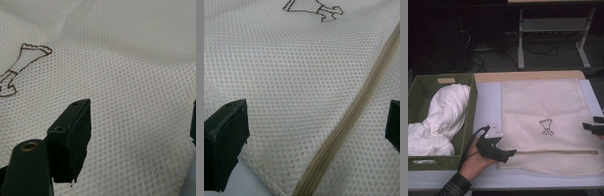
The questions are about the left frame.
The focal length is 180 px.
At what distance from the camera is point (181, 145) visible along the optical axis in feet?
0.389

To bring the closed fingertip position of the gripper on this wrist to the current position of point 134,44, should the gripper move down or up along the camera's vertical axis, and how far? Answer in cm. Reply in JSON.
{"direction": "up", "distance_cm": 6.5}

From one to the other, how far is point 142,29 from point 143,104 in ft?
0.314

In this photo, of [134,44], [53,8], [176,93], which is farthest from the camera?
[53,8]

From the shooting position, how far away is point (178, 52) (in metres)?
0.171

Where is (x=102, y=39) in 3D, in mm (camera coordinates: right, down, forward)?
(6, -66, 202)

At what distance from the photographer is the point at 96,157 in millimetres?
135

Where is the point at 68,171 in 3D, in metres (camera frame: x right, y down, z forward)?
(-0.011, 0.028, 0.070)

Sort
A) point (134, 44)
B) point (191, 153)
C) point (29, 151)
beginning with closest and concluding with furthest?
point (29, 151) < point (191, 153) < point (134, 44)

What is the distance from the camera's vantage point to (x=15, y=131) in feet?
0.548

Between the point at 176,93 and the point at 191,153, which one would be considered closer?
the point at 191,153

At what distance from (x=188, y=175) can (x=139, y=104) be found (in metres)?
0.067

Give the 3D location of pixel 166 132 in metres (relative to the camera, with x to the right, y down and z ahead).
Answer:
(0.053, 0.027, 0.133)

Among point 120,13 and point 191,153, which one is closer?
point 191,153

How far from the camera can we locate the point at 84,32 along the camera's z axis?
21.4 cm

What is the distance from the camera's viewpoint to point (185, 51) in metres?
0.169

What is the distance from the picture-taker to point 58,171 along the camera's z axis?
0.233ft

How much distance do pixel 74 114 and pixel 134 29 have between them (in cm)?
15.6

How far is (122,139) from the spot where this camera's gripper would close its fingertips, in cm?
4.2

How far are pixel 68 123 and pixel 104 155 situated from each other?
0.073m

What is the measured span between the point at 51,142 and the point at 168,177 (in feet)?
0.274

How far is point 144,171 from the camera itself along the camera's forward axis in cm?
12.7

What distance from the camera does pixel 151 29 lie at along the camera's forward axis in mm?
194

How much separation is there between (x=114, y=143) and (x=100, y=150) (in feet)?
0.043

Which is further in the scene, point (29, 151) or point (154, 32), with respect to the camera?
point (154, 32)

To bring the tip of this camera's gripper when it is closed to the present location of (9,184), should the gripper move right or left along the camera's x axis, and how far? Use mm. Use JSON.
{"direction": "left", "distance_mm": 49}

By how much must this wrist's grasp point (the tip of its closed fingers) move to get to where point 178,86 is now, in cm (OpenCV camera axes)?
(4.6, -1.6, 4.0)
